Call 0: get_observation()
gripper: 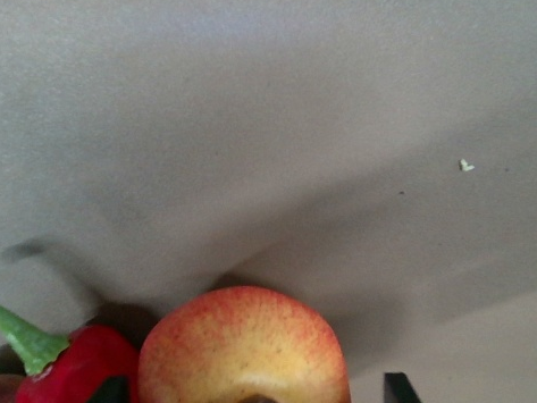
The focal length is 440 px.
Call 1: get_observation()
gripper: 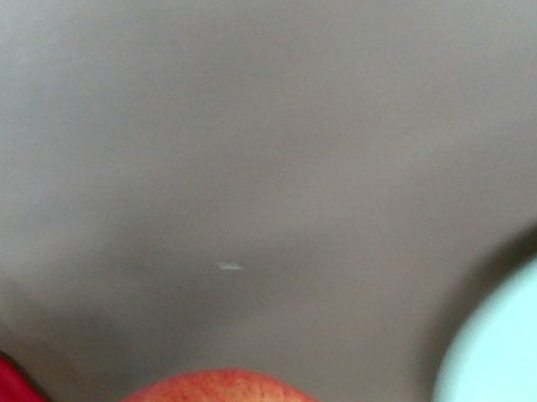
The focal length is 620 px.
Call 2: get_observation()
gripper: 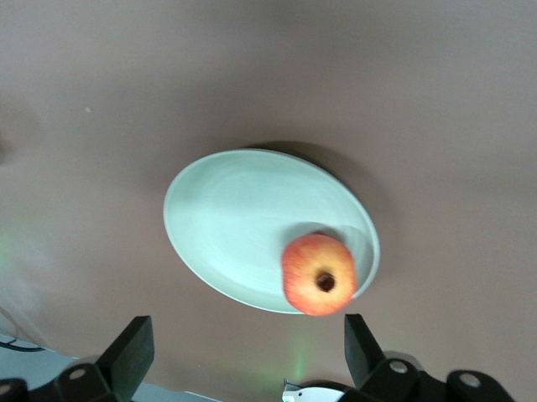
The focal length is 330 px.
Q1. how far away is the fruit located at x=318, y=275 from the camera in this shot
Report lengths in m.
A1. Estimated at 0.286 meters.

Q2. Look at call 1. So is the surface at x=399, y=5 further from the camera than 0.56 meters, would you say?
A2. no

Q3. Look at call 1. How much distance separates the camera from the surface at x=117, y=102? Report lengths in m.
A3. Approximately 0.283 meters.

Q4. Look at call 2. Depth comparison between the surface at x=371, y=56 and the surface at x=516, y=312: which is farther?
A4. That's the surface at x=516, y=312.

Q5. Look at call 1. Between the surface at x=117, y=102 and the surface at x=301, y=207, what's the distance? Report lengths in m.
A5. I'd say 0.097 meters.

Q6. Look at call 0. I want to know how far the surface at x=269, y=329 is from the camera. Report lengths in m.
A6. It's roughly 0.129 meters from the lens.

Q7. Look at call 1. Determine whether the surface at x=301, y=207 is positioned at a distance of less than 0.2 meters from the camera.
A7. no

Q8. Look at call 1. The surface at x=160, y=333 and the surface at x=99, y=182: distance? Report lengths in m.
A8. Close to 0.092 meters.

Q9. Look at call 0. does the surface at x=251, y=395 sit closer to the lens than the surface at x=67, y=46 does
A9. yes

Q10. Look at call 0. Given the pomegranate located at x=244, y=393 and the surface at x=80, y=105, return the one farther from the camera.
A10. The surface at x=80, y=105 is further away.

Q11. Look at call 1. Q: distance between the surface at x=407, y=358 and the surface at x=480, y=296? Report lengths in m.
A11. I'd say 0.052 meters.

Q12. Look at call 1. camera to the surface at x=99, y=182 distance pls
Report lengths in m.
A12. Maybe 0.301 meters.

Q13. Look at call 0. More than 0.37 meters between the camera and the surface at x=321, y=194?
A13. no

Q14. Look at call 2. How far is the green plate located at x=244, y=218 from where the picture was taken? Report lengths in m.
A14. Estimated at 0.352 meters.

